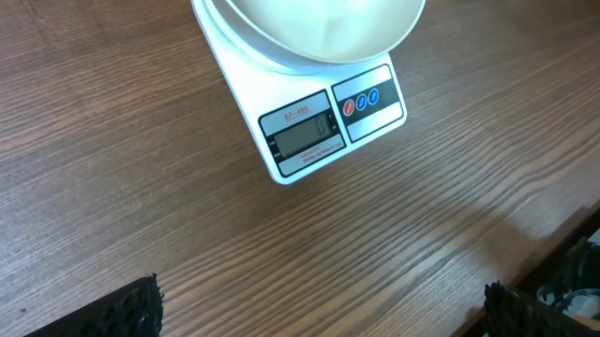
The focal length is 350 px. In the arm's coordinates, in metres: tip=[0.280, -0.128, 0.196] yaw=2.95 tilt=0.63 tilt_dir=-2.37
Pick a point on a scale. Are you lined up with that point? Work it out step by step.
Scale: pixel (320, 110)
Where the gripper would land if lowered vertically: (231, 226)
Offset right in the picture ≈ 0.069 m
Offset up in the picture ≈ 0.101 m
Picture right, in the arm's axes = (cos(yaw), sin(yaw)) = (cos(2.95), sin(2.95)) = (-0.982, 0.190)
Picture up, in the arm's axes = (-sin(yaw), cos(yaw)) = (-0.190, -0.982)
Move = offset right × picture right + offset up × picture up = 0.069 × (-0.982, 0.190) + 0.101 × (-0.190, -0.982) = (-0.087, -0.086) m
New position = tip + move = (0.280, -0.128) + (-0.087, -0.086) = (0.193, -0.214) m
Distance to move = √((-0.087)² + (-0.086)²) = 0.122 m
Lined up (within 0.02 m)? 0.122 ≥ 0.02, so no
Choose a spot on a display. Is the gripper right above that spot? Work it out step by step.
Display: pixel (310, 131)
Where the gripper would land if lowered vertically: (231, 226)
Offset right in the picture ≈ 0.062 m
Offset up in the picture ≈ 0.081 m
Picture right, in the arm's axes = (cos(yaw), sin(yaw)) = (cos(2.95), sin(2.95)) = (-0.982, 0.190)
Picture up, in the arm's axes = (-sin(yaw), cos(yaw)) = (-0.190, -0.982)
Move = offset right × picture right + offset up × picture up = 0.062 × (-0.982, 0.190) + 0.081 × (-0.190, -0.982) = (-0.076, -0.068) m
New position = tip + move = (0.280, -0.128) + (-0.076, -0.068) = (0.204, -0.196) m
Distance to move = √((-0.076)² + (-0.068)²) = 0.102 m
Lined up (within 0.02 m)? 0.102 ≥ 0.02, so no
